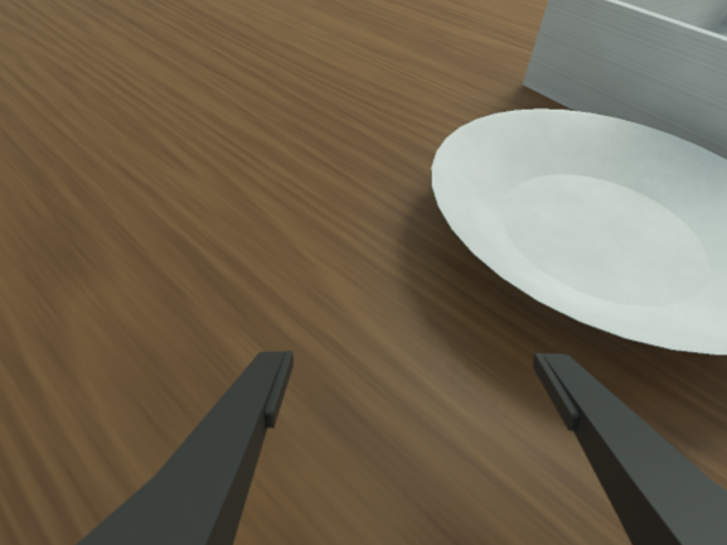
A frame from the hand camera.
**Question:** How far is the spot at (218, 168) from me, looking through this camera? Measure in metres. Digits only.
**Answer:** 0.233

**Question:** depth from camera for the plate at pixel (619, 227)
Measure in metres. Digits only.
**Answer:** 0.215

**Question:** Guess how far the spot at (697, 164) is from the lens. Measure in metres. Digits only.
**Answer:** 0.233

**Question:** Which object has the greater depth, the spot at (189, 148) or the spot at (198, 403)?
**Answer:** spot at (189, 148)

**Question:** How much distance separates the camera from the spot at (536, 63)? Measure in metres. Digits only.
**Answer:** 0.318

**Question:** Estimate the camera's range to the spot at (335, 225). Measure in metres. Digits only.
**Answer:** 0.208

